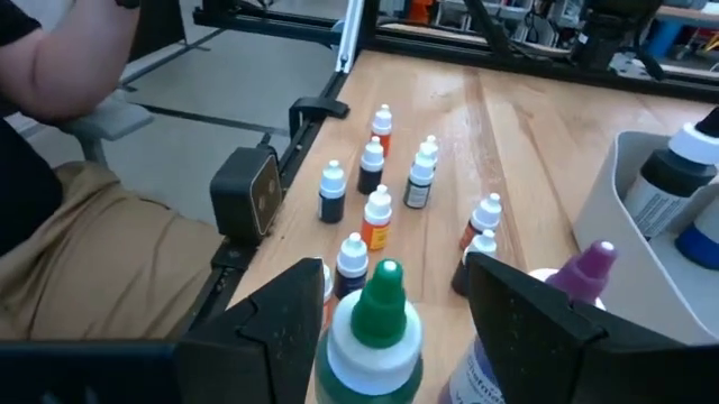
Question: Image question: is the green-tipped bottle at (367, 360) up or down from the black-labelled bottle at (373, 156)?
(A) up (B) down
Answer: (B)

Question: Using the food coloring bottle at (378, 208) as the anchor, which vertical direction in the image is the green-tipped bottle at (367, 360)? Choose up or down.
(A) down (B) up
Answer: (A)

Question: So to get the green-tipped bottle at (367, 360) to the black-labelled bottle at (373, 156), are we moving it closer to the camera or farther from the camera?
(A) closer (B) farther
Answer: (B)

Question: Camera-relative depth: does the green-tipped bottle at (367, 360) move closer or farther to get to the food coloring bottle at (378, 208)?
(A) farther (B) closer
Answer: (A)

